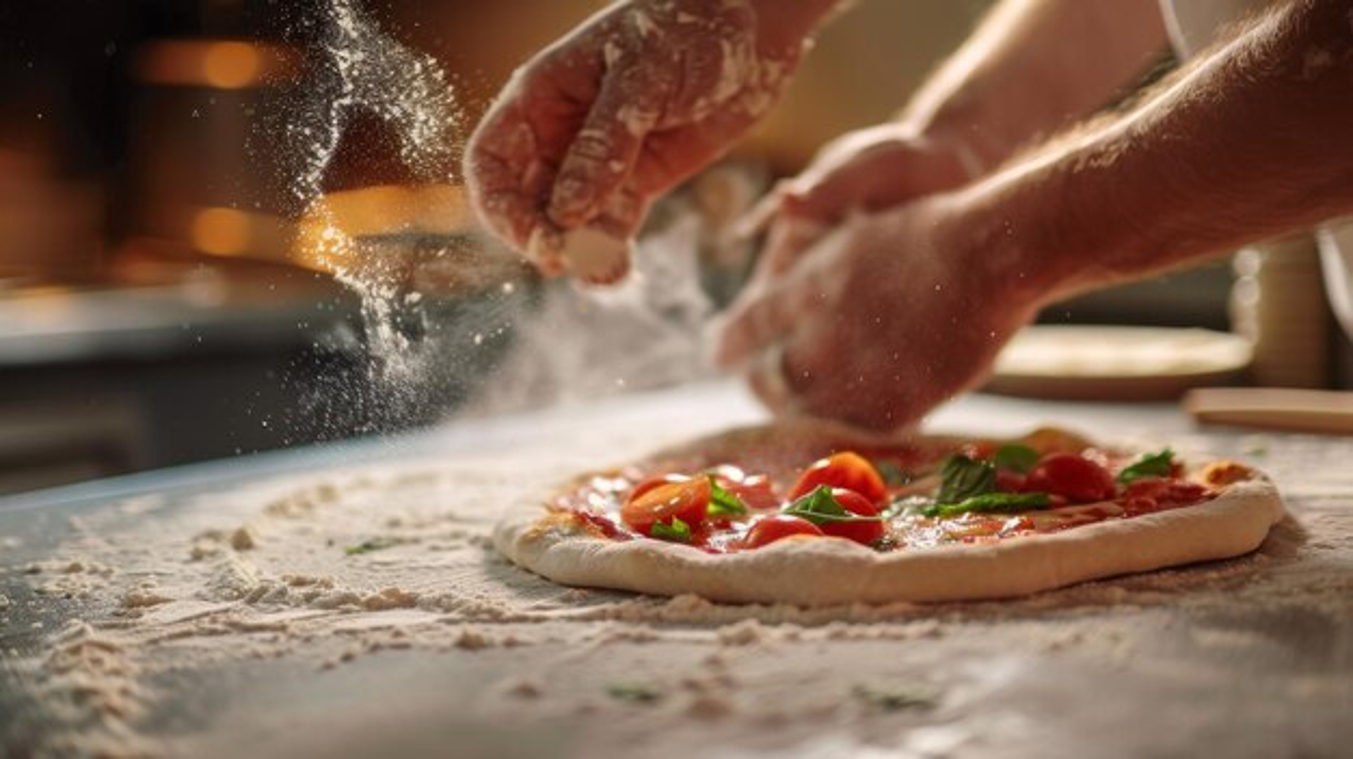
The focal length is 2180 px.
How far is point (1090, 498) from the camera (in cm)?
80.2
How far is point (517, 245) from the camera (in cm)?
84.0
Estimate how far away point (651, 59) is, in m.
0.849
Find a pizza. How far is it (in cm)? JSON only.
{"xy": [885, 520], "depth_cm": 80.6}
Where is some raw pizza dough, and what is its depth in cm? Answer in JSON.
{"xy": [869, 565], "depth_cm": 70.5}
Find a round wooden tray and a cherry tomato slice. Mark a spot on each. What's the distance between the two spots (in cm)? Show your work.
Round wooden tray: pixel (1116, 362), depth ≈ 118.0 cm
Cherry tomato slice: pixel (841, 476), depth ≈ 82.5 cm
Difference in the image plane ≈ 18.2 cm
Depth difference = 118.0 − 82.5 = 35.5 cm
Total distance = √(difference in the image plane² + depth difference²) = √(18.2² + 35.5²) = 39.9 cm
